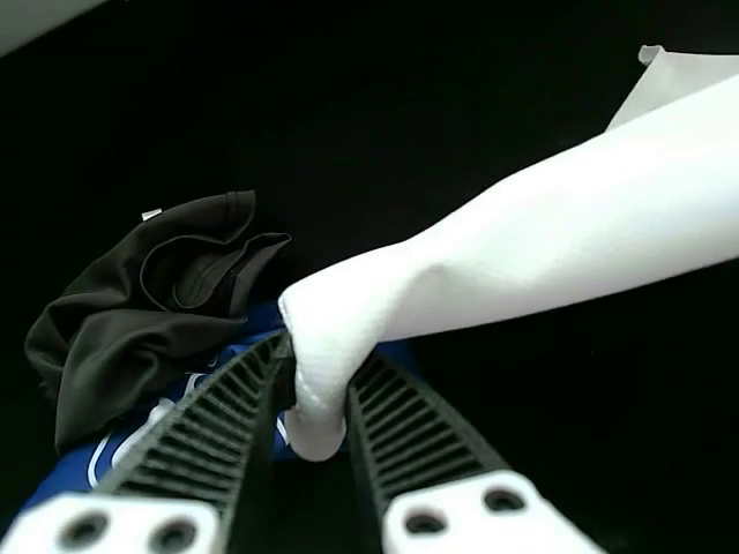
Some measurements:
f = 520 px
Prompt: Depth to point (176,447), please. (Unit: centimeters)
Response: roughly 9.1 cm

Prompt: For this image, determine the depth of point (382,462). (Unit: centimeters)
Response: roughly 9.1 cm

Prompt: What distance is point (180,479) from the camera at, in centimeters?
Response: roughly 8.5 cm

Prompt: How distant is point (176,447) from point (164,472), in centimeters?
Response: roughly 0.6 cm

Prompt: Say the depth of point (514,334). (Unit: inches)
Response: roughly 13.0 in

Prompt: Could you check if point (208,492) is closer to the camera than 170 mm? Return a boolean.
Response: true

